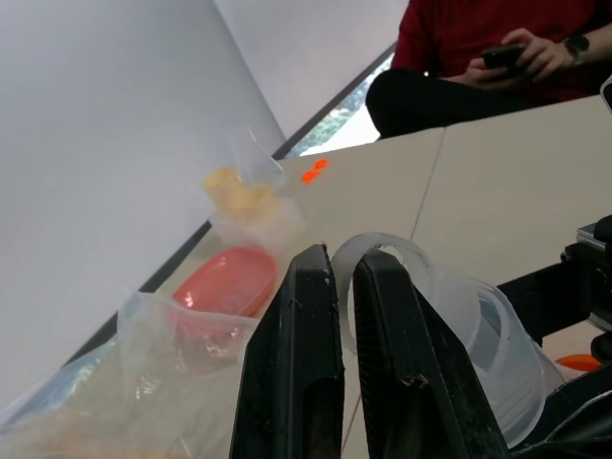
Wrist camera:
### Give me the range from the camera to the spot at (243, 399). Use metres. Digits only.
0.061

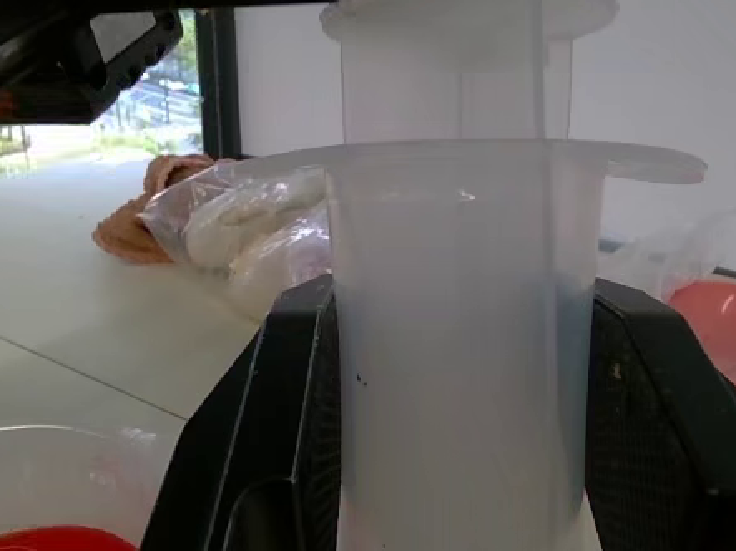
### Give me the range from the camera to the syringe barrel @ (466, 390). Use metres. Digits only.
0.082

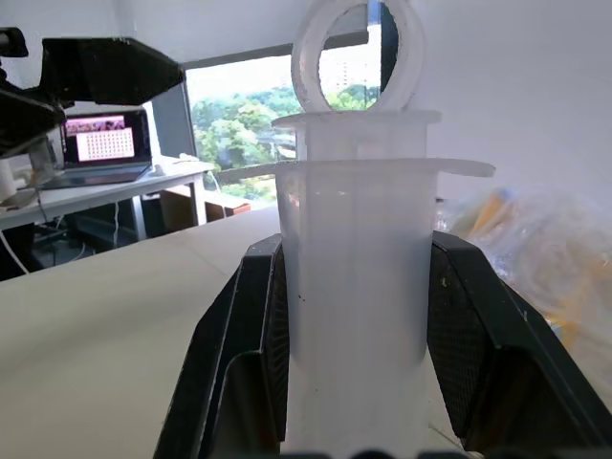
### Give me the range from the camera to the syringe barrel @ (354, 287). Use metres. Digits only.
0.080

